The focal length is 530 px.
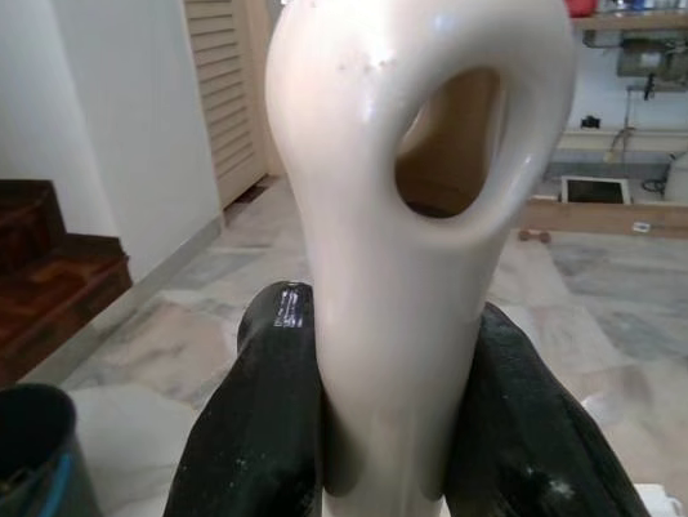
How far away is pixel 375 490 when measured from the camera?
7.4 cm

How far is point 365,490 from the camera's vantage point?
74 mm

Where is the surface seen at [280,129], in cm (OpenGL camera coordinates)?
(-0.8, 1.5, -6.2)

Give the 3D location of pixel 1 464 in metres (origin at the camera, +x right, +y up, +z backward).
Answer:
(-0.592, -0.357, -0.884)

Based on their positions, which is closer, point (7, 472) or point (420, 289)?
point (420, 289)

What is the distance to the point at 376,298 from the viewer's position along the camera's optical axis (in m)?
0.06

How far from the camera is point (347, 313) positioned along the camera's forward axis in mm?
61

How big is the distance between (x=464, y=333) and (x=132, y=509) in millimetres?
1055

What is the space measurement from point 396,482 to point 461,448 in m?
0.01

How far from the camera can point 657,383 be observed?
1.13 metres

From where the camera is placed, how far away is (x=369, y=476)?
2.86 inches

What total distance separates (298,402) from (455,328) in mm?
20

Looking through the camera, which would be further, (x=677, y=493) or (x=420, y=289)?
(x=677, y=493)

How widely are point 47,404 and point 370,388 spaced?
0.98 metres

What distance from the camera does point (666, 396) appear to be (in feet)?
3.60

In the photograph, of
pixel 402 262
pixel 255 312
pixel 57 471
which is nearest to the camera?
pixel 402 262

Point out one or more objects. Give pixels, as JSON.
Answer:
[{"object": "cream broom handle", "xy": [412, 223]}]

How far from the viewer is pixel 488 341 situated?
76mm
